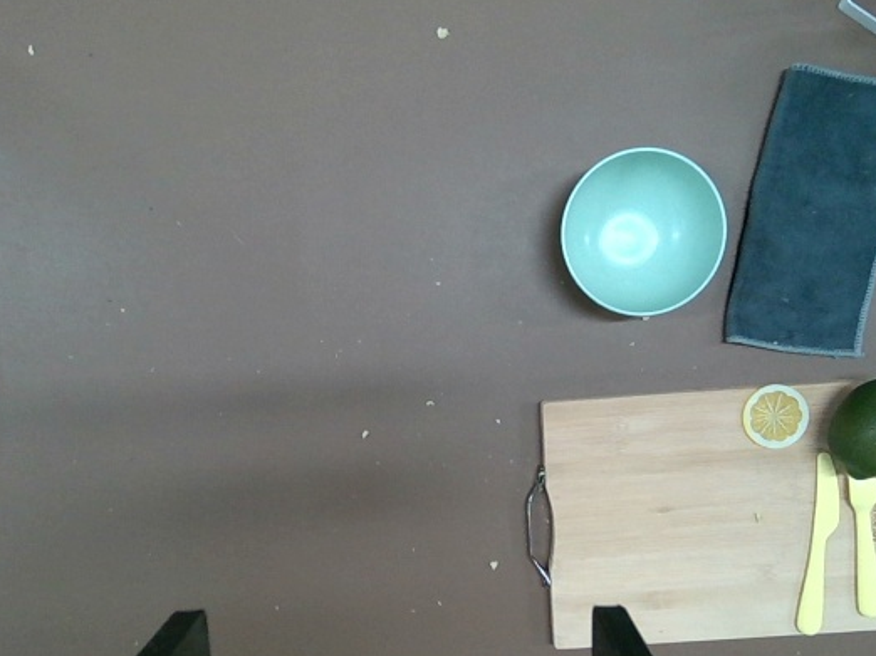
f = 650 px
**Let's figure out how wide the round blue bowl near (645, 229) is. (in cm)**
13.3 centimeters wide.

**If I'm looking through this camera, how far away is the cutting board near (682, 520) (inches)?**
23.3 inches or so.

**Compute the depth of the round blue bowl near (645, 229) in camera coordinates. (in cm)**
Its depth is about 56.1 centimeters.

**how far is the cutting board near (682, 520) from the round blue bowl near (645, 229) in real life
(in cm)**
Approximately 26.5 centimeters.

